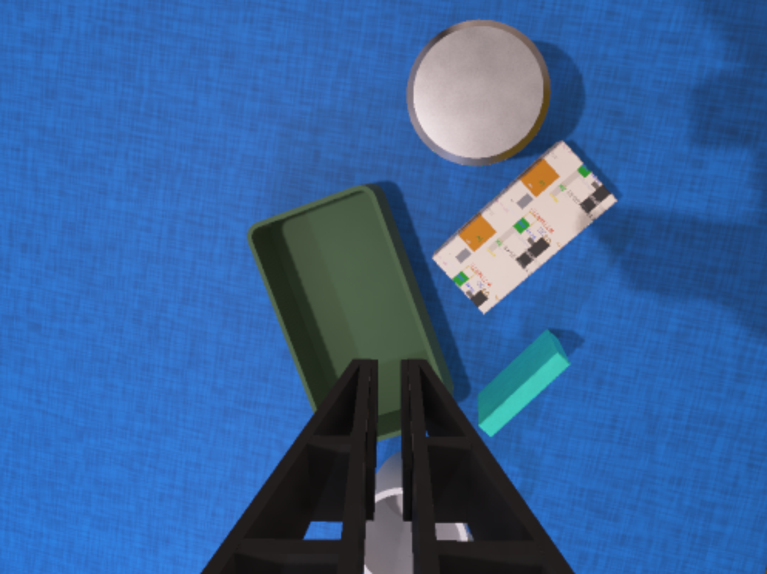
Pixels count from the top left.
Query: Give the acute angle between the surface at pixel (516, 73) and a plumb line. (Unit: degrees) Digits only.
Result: 90
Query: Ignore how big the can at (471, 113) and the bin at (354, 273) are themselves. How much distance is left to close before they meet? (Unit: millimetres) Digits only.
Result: 47
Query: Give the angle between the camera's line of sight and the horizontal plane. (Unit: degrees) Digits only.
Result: 76
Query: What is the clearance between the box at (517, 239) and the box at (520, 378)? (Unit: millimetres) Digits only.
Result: 44
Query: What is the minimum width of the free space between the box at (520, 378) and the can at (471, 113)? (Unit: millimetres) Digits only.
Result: 125
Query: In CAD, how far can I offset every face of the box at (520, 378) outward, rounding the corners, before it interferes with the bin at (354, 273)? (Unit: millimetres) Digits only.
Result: 18
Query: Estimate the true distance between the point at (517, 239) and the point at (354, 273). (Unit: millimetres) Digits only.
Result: 123
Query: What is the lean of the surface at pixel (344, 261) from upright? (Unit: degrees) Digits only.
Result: 90
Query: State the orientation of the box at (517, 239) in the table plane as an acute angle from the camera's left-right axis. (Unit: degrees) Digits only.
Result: 43
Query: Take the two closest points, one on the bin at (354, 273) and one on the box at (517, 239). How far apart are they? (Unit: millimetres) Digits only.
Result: 20
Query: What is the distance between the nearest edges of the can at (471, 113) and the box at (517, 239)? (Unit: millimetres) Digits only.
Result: 16
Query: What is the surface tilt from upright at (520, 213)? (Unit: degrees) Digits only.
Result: 90
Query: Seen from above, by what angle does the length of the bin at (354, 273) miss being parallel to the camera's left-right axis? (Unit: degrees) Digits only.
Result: 70
